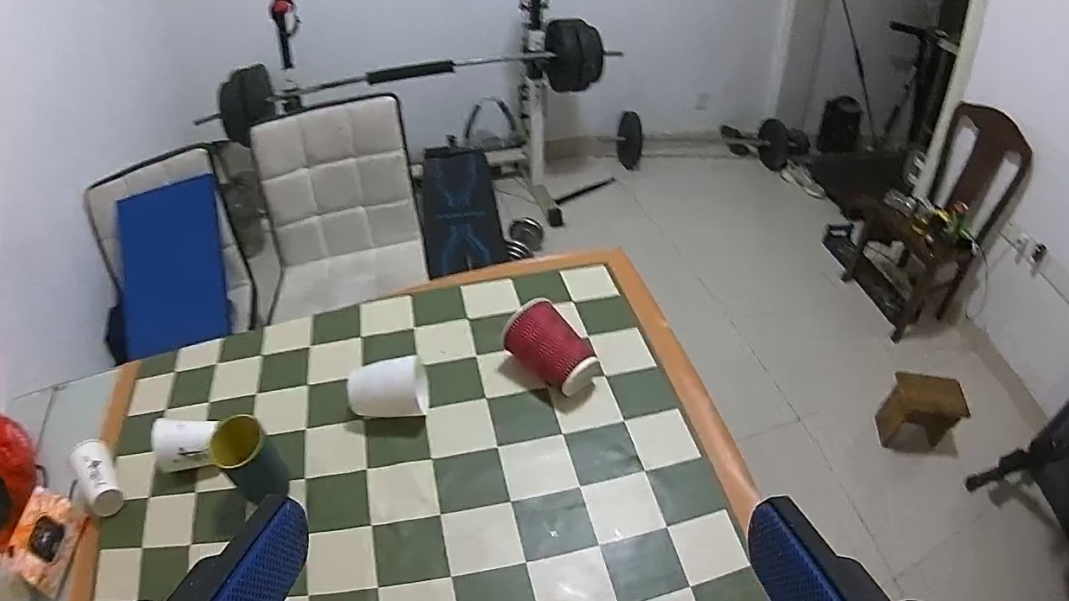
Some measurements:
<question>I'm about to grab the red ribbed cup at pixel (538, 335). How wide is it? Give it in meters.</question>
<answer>0.073m</answer>
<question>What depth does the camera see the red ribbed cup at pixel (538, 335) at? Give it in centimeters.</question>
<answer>64.3cm</answer>
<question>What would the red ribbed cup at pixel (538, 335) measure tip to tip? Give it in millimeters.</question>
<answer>120mm</answer>
